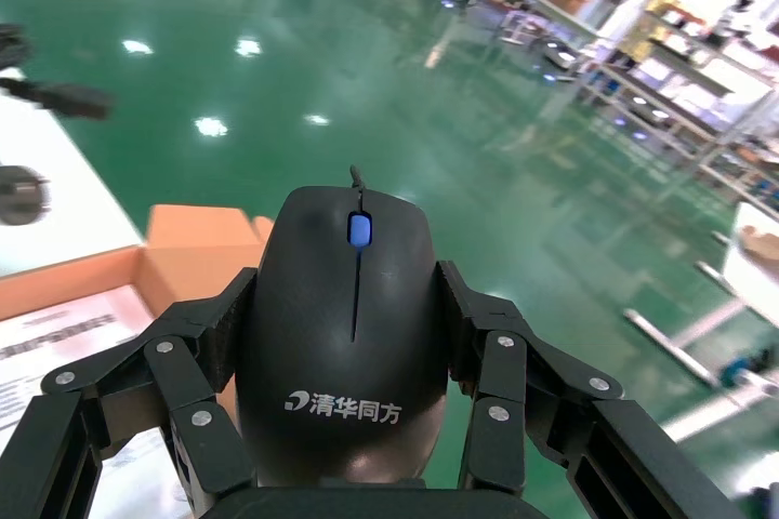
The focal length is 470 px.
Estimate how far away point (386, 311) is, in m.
0.13
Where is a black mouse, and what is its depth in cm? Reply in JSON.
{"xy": [344, 351], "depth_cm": 12.1}
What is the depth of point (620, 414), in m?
0.09
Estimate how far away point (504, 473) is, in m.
0.08
